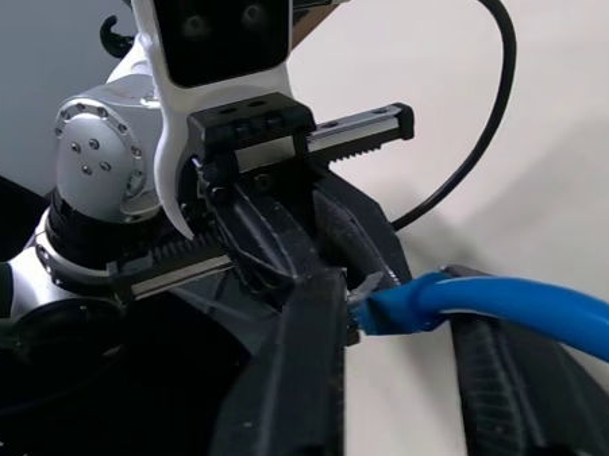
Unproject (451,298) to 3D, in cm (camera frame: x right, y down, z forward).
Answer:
(2.2, 1.0, 7.7)

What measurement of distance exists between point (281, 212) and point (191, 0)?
62mm

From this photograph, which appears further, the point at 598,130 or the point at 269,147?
the point at 598,130

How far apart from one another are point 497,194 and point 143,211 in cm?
17.8

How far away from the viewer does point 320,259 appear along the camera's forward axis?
0.129 meters

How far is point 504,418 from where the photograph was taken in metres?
0.064

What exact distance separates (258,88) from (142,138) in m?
0.078

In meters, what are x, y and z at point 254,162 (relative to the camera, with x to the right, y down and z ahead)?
(-0.015, -0.019, 0.161)

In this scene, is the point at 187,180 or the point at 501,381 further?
the point at 187,180

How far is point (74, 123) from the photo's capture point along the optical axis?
0.777 feet

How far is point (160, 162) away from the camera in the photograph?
185 millimetres

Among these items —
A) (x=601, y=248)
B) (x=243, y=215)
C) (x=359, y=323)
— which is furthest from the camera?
(x=601, y=248)

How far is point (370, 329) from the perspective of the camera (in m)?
0.097

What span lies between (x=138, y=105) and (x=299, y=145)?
93mm

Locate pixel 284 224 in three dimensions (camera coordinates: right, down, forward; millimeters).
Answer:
(-5, -1, 136)

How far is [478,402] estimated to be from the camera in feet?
0.233

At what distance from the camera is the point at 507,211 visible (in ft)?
0.852

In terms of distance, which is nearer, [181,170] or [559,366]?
[559,366]

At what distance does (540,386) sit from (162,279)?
163 mm

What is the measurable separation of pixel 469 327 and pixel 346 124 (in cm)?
13.7

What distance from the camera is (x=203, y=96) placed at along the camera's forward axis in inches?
6.69

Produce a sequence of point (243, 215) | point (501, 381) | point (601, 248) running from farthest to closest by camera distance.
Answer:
point (601, 248)
point (243, 215)
point (501, 381)

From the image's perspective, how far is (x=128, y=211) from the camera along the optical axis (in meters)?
0.264
